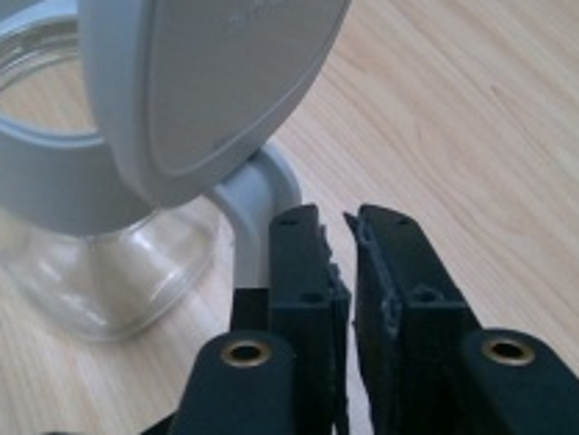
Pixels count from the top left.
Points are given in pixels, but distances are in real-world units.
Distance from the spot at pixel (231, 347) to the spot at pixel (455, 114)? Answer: about 27.9 centimeters
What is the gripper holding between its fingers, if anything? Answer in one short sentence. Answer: The gripper is not holding anything between its fingers.
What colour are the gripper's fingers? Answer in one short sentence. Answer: The gripper's fingers are black.
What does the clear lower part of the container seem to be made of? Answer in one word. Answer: Glass
